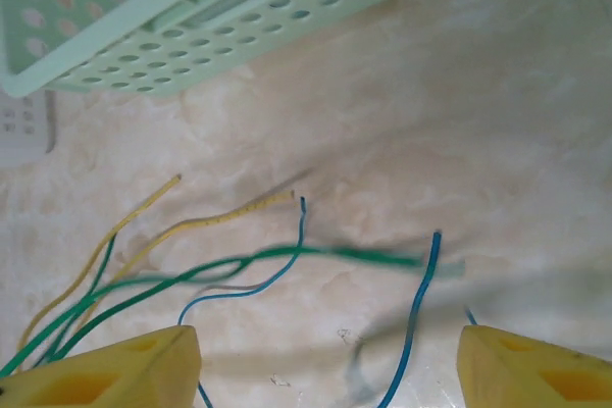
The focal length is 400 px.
the pale mint basket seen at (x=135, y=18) side relative to gripper (left/right):
left
gripper approach offset of the pale mint basket (centimeters):
8
